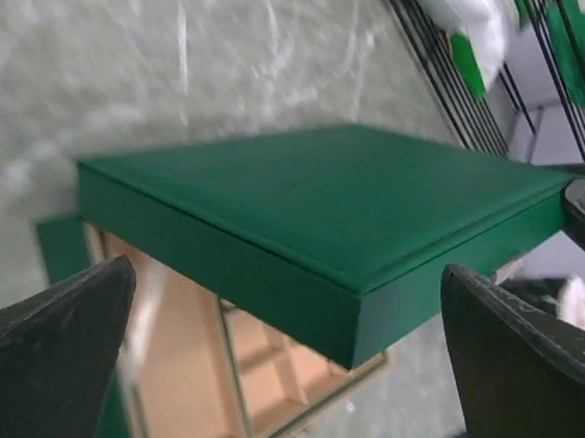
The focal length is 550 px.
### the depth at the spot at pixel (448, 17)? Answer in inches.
22.3in.

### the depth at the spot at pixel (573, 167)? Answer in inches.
13.5in.

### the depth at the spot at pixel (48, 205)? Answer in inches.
12.7in.

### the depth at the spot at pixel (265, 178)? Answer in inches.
9.7in.

